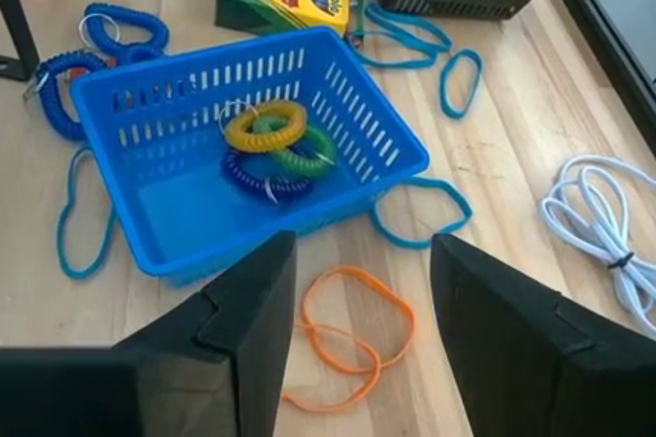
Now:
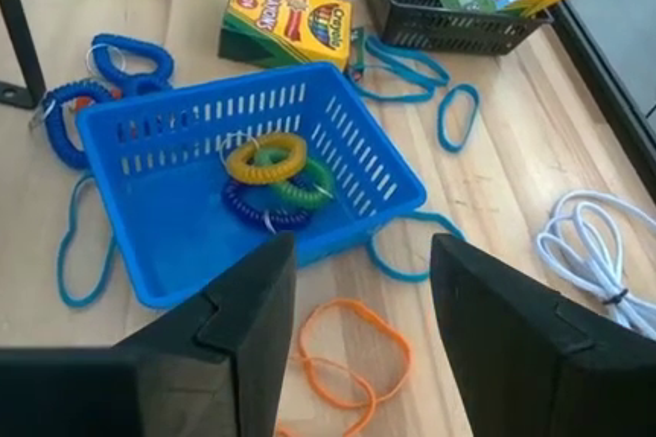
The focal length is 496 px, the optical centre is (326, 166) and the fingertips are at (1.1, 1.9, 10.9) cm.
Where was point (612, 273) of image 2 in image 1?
[618, 236]
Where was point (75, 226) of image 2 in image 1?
[73, 198]
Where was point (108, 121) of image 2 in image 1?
[103, 90]
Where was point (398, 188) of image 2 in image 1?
[400, 153]
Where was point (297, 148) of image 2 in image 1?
[297, 115]
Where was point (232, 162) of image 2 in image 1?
[230, 130]
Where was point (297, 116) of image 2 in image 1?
[296, 83]
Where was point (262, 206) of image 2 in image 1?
[263, 174]
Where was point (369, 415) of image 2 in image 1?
[374, 380]
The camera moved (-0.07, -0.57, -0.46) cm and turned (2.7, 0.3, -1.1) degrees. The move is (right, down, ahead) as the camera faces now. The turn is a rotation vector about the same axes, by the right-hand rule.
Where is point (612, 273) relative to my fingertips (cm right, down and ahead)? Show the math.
Match in image 1: (618, 236)
Lens distortion: small
With the camera's turn undone = (618, 236) rotated by (-2.7, -0.3, 1.1) degrees = (615, 265)
Parallax in y = 265 - 273 = -8 px, too small to triangulate
Depth by eye: about 31.1 cm
Right of the camera: about 18.2 cm
Down from the camera: about 6.8 cm
From the fingertips = (right, down, depth) - fingertips = (18.2, 6.8, 31.1) - (1.1, 1.9, 10.9) = (17.1, 4.9, 20.2) cm
If I closed now, would that point be between the fingertips? no
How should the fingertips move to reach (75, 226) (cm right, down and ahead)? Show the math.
Match in image 1: (73, 198)
Lens distortion: small
With the camera's turn undone = (73, 198) rotated by (-2.7, -0.3, 1.1) degrees = (68, 217)
Parallax in y = 217 - 226 = -9 px, too small to triangulate
Depth by eye: about 26.6 cm
Right of the camera = (x - centre x) * depth / focal length = (75 - 326) * 26.6 / 496 = -13.5 cm
Down from the camera = (y - centre y) * depth / focal length = (226 - 166) * 26.6 / 496 = 3.2 cm
From the fingertips = (right, down, depth) - fingertips = (-13.5, 3.2, 26.6) - (1.1, 1.9, 10.9) = (-14.6, 1.3, 15.7) cm
If I closed now, would that point be between the fingertips? no
